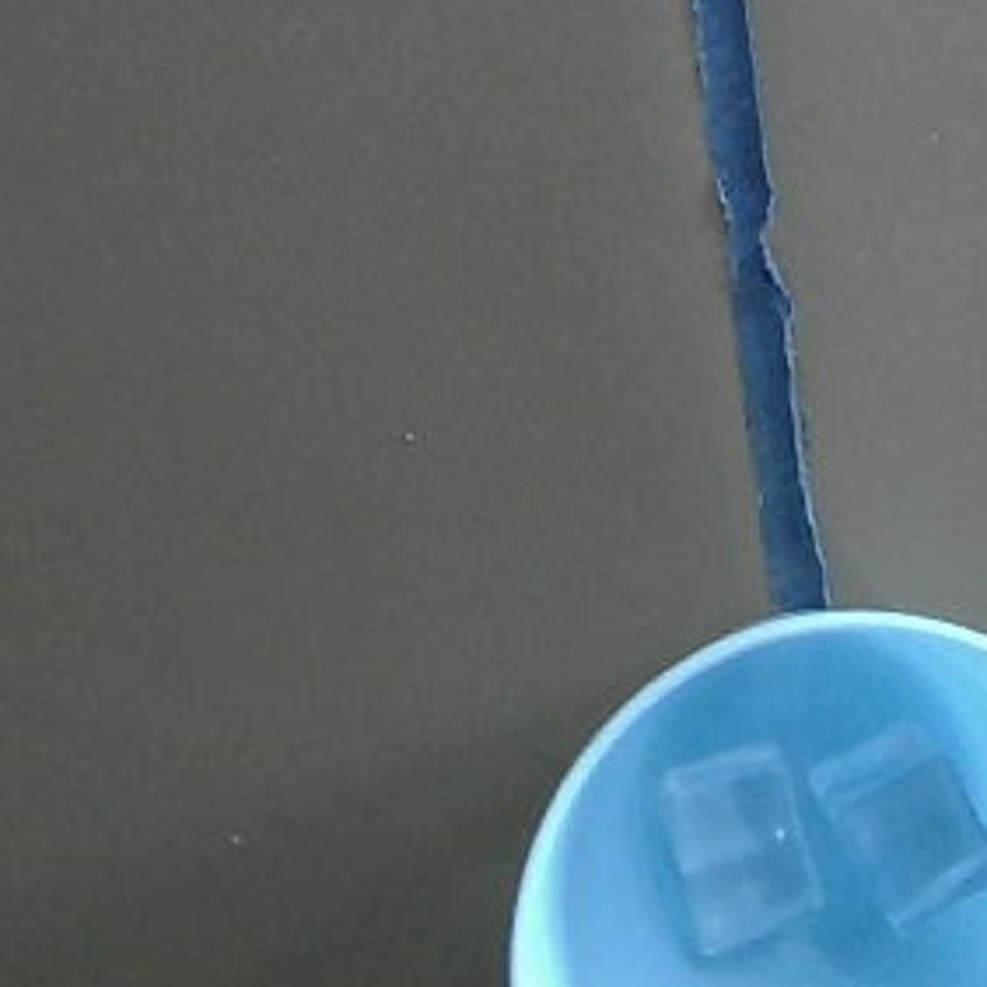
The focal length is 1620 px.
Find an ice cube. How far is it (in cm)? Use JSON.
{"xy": [897, 799], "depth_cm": 24.8}
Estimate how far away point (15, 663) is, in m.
0.263
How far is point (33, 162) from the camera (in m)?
0.269
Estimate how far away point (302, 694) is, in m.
0.263
